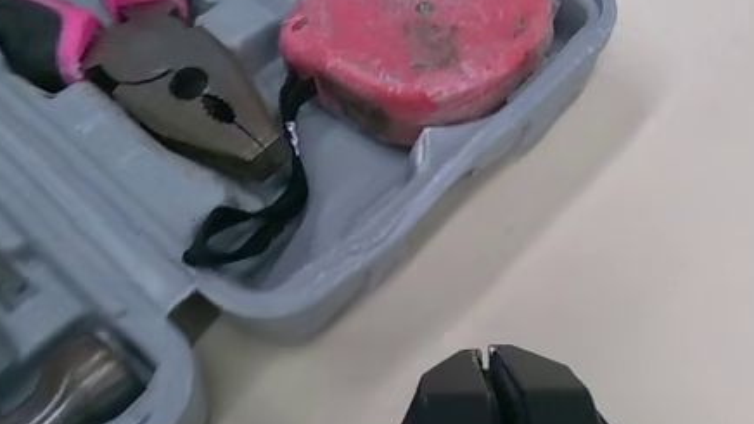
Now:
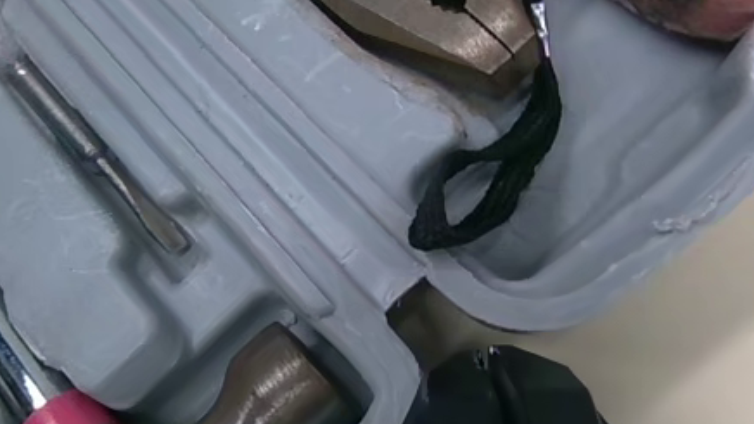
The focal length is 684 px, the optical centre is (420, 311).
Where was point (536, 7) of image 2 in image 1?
[289, 124]
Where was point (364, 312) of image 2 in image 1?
[151, 314]
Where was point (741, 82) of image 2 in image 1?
[414, 166]
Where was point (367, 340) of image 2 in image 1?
[152, 332]
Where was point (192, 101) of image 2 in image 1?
[33, 179]
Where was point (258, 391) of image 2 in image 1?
[70, 378]
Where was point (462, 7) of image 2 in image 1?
[232, 120]
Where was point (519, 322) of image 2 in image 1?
[259, 313]
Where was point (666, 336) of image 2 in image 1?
[377, 334]
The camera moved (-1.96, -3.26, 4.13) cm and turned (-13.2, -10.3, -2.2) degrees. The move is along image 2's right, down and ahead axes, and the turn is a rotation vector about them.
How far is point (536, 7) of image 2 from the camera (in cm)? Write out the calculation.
Same point in image 1: (289, 124)
Lens distortion: small
Without the rotation = (289, 124) rotated by (13.2, 10.3, 2.2) degrees = (419, -58)
Parallax in x = 419 - 536 = -117 px
Pixels from centre = 419 - 420 = -1 px
Depth = (focal length × move right - pixels from centre × move ahead) / parallax = (684 × (-1.96) - (-1) × 4.13) / (-117) = (-1340.64 - (-4.13)) / (-117) = -1336.51 / (-117) = 11.4 cm
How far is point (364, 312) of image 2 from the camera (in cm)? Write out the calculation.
Same point in image 1: (151, 314)
Lens distortion: small
Without the rotation = (151, 314) rotated by (13.2, 10.3, 2.2) degrees = (283, 150)
Parallax in y = 150 - 312 = -162 px
Pixels from centre = 150 - 311 = -161 px
Depth = (focal length × move down - pixels from centre × move ahead) / parallax = (684 × (-3.26) - (-161) × 4.13) / (-162) = (-2229.84 - (-664.93)) / (-162) = -1564.91 / (-162) = 9.7 cm
